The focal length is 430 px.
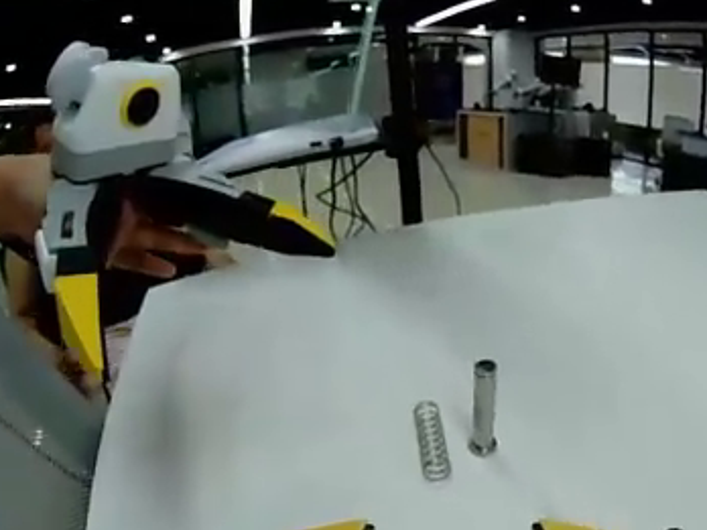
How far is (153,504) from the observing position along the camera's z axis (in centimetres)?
20.9

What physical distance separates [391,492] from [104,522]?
0.18 metres

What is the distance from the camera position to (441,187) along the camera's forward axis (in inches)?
167.26

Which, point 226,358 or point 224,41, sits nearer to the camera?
point 226,358

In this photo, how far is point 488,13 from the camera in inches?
210.82

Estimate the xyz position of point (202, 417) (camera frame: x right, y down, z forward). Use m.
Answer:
(-0.113, 0.103, 0.283)

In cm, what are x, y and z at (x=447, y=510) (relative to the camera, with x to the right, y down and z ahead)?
(4.3, 12.1, 18.4)

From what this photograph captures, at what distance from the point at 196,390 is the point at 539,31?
6.76 metres

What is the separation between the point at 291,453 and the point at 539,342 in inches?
8.12

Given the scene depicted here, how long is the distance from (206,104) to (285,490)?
236.61 inches

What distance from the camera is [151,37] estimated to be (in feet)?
16.21

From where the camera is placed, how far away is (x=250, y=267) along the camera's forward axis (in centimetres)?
56.3

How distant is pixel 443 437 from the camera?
22.9cm

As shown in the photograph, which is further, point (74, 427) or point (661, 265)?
point (661, 265)

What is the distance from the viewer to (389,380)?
293 millimetres

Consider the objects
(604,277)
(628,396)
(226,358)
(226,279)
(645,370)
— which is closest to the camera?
(628,396)

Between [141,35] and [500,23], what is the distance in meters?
5.03

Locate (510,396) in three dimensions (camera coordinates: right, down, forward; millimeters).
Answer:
(101, 85, 257)

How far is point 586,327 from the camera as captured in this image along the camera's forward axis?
320 mm

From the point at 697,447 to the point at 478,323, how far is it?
0.21 m

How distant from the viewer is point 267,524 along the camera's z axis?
19.1 cm

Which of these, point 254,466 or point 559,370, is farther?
point 559,370

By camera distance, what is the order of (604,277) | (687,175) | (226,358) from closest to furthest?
(226,358) → (604,277) → (687,175)
